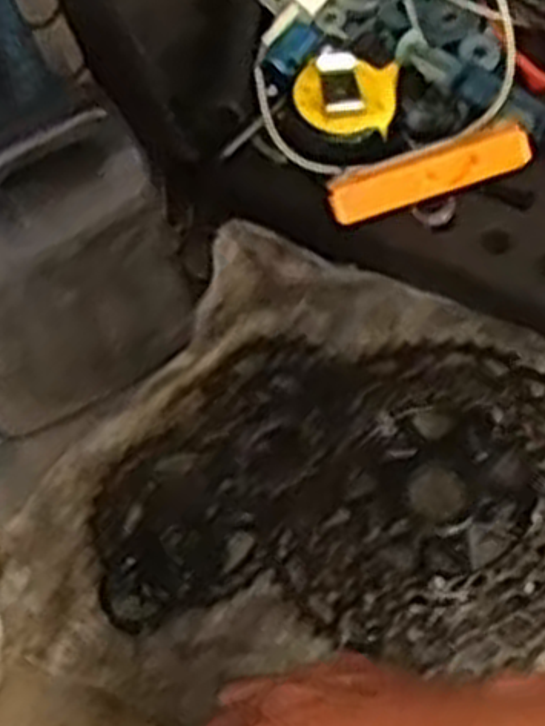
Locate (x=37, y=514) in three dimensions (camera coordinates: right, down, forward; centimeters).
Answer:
(-12.8, 8.4, 66.7)

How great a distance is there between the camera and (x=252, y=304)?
0.73 meters

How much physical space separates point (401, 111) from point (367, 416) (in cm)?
18.0

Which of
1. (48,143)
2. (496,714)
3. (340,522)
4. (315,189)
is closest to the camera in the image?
(496,714)

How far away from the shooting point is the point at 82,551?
0.66m

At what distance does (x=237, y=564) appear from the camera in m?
0.64

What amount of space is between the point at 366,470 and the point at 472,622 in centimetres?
10.4

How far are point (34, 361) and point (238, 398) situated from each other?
0.372 feet

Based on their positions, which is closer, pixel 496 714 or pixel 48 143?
pixel 496 714

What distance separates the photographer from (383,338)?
0.69m

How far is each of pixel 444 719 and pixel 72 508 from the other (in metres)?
0.29

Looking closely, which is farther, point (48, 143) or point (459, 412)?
point (459, 412)

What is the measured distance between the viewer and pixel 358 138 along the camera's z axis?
69.1cm

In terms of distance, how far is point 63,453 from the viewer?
69.0cm

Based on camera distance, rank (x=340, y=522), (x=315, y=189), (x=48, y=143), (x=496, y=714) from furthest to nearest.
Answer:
(x=315, y=189), (x=340, y=522), (x=48, y=143), (x=496, y=714)

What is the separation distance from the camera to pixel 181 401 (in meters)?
0.69

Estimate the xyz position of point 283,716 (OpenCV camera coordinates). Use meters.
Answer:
(0.004, 0.139, 0.461)

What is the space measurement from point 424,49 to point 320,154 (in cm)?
8.8

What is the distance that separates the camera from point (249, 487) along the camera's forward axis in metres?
0.66

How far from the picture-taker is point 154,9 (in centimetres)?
67.4

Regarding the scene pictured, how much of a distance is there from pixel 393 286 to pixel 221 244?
10.5 cm

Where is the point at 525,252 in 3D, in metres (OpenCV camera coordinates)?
(0.137, -0.059, 0.647)
